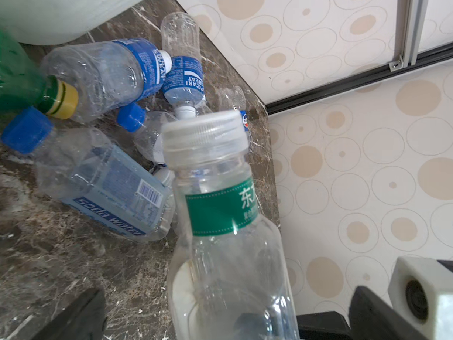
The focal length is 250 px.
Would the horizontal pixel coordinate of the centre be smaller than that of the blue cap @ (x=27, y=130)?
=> No
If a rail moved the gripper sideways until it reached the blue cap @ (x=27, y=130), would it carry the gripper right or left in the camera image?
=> Left
